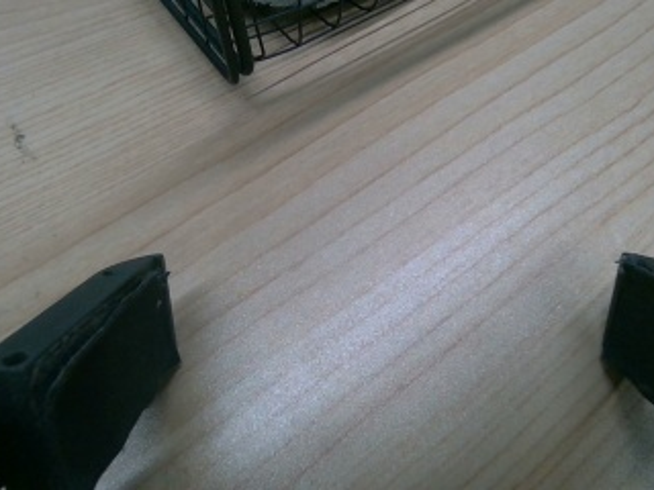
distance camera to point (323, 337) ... 9.6 centimeters
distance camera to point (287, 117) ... 12.4 centimeters
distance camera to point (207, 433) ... 8.8 centimeters
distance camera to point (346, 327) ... 9.7 centimeters
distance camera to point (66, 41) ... 14.1 centimeters
